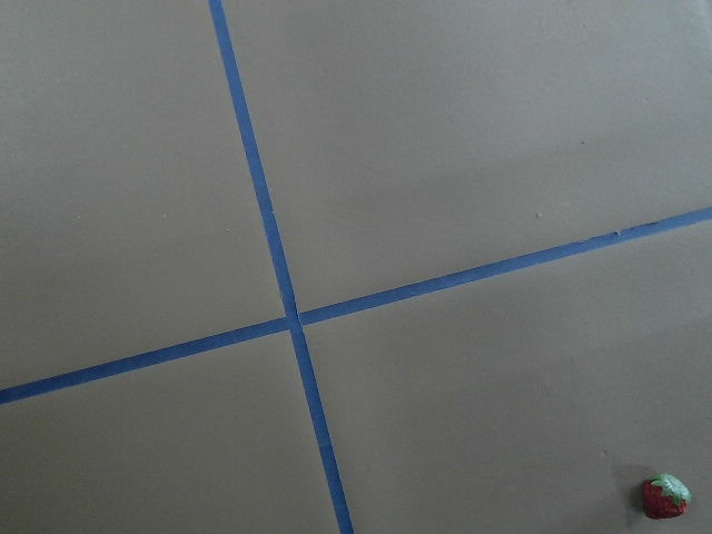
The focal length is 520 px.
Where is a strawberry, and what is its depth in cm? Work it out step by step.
Pixel: (665, 495)
Edges: (643, 498), (690, 492)
Size in the image = √((690 − 643)² + (498 − 492)²) = 47 px
Actual size ≈ 3.3 cm
Depth = focal length × actual size ÷ size in the image = 520 × 3.3 ÷ 47 = 36.5 cm
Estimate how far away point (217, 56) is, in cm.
40.3
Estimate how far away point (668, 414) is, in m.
0.407
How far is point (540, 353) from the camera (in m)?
0.403
